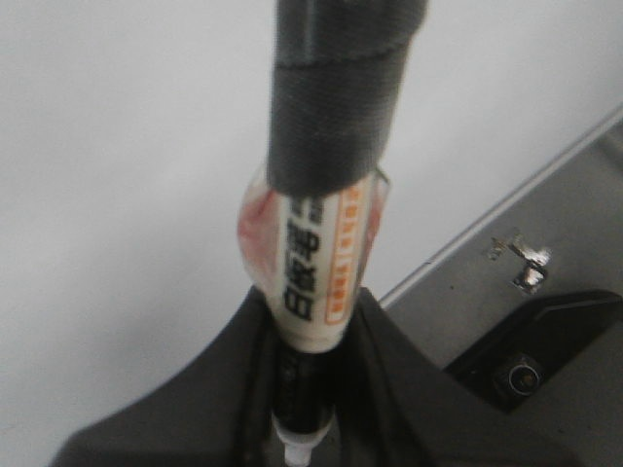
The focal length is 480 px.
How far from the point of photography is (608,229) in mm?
1072

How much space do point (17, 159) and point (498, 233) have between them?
1049mm

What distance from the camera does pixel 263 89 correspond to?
241 millimetres

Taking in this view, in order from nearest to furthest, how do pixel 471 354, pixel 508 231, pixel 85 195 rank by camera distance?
pixel 85 195 → pixel 471 354 → pixel 508 231

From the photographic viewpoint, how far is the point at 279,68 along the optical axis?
7.0cm

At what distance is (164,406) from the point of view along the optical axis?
6.8 centimetres

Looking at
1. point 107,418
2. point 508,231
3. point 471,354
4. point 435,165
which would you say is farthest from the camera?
point 508,231

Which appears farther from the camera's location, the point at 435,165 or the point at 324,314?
the point at 435,165

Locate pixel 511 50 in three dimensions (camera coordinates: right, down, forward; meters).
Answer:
(0.129, -0.105, 0.311)

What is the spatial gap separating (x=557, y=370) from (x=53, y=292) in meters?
0.864

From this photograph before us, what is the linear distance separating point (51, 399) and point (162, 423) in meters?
0.270

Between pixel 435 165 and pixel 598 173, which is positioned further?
pixel 598 173

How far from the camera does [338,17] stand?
0.063 metres

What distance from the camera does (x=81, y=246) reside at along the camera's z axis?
0.785ft

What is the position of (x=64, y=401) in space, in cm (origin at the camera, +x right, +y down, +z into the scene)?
(-14.8, 11.3, 28.8)

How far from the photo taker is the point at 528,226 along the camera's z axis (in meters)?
1.088

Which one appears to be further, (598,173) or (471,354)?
(598,173)

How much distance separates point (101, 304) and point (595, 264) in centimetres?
108.8

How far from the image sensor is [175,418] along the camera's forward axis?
0.207ft

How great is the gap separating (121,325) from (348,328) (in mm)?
215

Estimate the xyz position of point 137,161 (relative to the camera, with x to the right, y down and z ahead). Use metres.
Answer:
(-0.084, -0.024, 0.229)

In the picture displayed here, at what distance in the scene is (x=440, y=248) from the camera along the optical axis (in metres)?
0.400

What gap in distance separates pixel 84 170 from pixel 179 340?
137 millimetres
